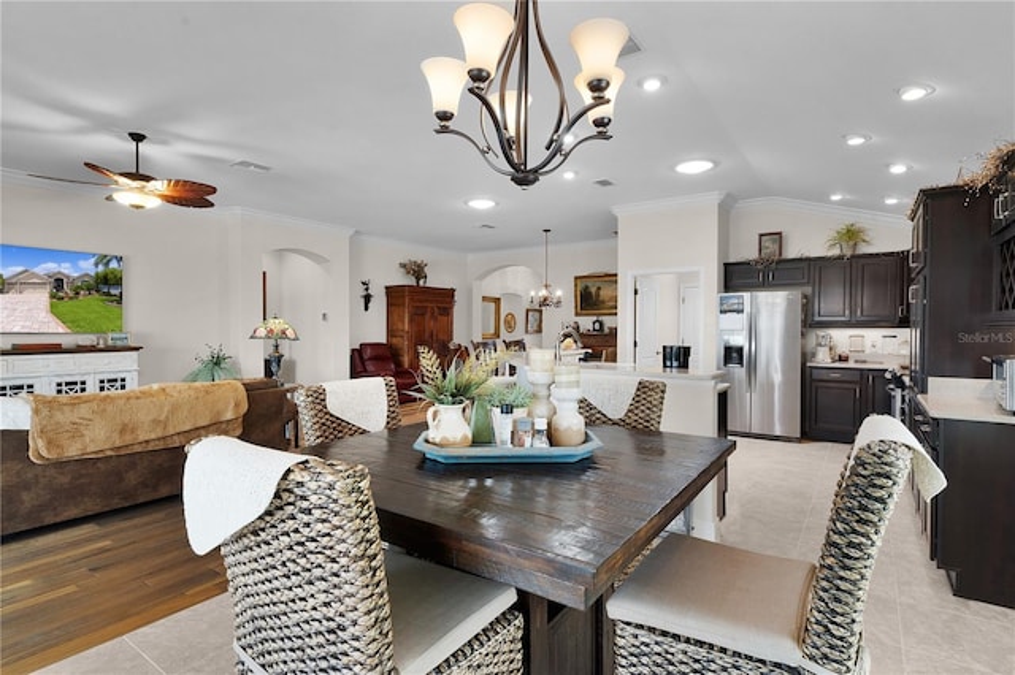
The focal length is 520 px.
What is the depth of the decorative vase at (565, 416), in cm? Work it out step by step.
Edge pixels: (568, 387), (568, 447)
Real size ≈ 20.8 cm
Size in the image = 447 − 387 = 60 px
Distance = focal length × real size / size in the image = 520 × 20.8 / 60 = 180.3 cm
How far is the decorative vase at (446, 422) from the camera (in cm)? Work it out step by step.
Edge pixels: (427, 430), (471, 430)
Real size ≈ 15.6 cm
Size in the image = 471 − 427 = 44 px
Distance = focal length × real size / size in the image = 520 × 15.6 / 44 = 184.4 cm
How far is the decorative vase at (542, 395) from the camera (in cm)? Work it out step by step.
Edge pixels: (540, 371), (541, 417)
Real size ≈ 16.7 cm
Size in the image = √((541 − 540)² + (417 − 371)²) = 46 px
Distance = focal length × real size / size in the image = 520 × 16.7 / 46 = 188.8 cm
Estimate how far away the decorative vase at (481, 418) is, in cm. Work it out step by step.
Edge pixels: (479, 398), (483, 445)
Real size ≈ 16.7 cm
Size in the image = √((483 − 479)² + (445 − 398)²) = 47 px
Distance = focal length × real size / size in the image = 520 × 16.7 / 47 = 184.8 cm
